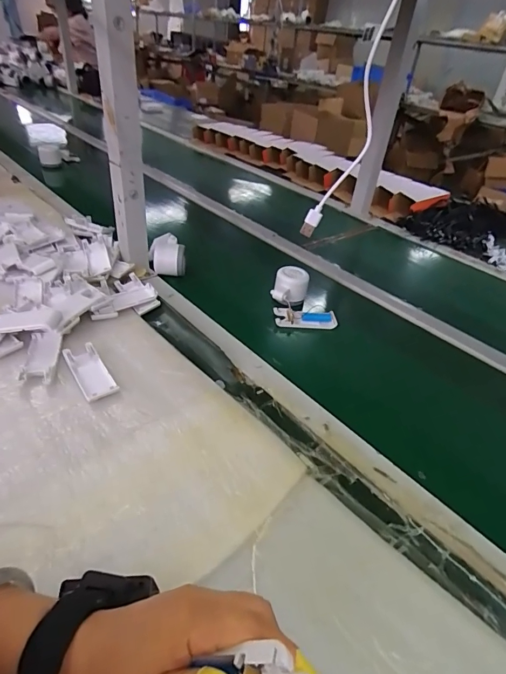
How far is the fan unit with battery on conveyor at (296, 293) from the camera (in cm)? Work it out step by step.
Opposite edges: (273, 312), (333, 312)
Actual size ≈ 10.5 cm
Size in the image = 333 - 273 = 60 px
Focal length ≈ 400 px
Depth = focal length · actual size / size in the image = 400 · 10.5 / 60 = 70.0 cm
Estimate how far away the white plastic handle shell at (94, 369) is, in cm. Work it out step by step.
Opposite edges: (65, 348), (95, 401)
Actual size ≈ 7.8 cm
Size in the image = √((95 - 65)² + (401 - 348)²) = 61 px
Depth = focal length · actual size / size in the image = 400 · 7.8 / 61 = 51.1 cm
